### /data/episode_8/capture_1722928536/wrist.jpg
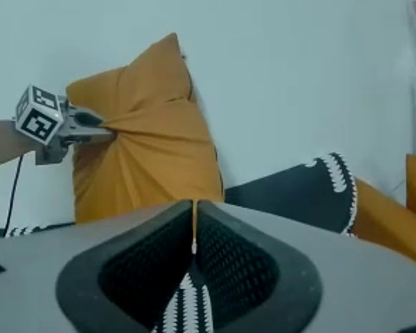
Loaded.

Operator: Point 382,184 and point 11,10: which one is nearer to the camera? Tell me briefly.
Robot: Going with point 11,10.
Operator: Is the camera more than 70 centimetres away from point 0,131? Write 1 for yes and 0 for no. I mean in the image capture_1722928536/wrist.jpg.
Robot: 0
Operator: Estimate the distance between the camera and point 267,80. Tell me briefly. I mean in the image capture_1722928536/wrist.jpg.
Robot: 63 centimetres or so.
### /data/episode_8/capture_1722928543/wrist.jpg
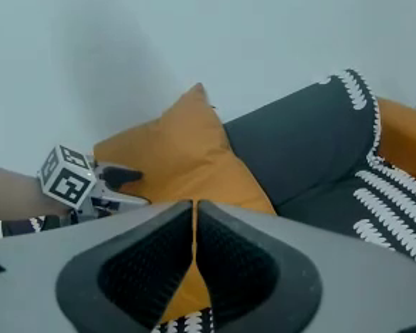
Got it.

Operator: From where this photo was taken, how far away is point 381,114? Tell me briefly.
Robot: Around 55 centimetres.
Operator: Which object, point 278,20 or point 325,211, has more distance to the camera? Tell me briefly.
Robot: Point 325,211.
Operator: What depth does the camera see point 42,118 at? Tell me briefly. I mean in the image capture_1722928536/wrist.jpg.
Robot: Close to 31 centimetres.
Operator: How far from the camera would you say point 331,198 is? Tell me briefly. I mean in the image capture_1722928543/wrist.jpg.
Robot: Close to 62 centimetres.
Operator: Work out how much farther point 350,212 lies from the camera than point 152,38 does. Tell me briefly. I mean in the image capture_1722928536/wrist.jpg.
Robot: Something like 15 centimetres.
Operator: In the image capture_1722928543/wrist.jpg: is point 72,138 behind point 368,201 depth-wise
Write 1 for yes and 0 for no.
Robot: 1
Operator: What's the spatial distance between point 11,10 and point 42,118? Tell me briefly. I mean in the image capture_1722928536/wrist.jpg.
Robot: Around 62 centimetres.
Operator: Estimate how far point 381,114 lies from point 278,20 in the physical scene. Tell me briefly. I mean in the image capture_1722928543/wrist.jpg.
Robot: approx 43 centimetres
